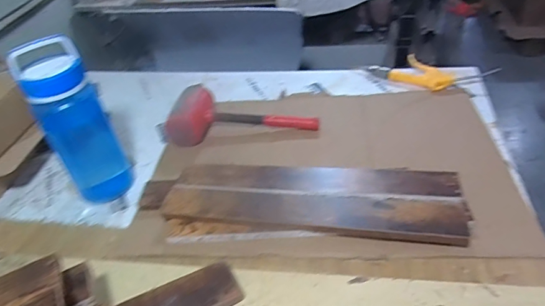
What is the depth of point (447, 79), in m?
0.90
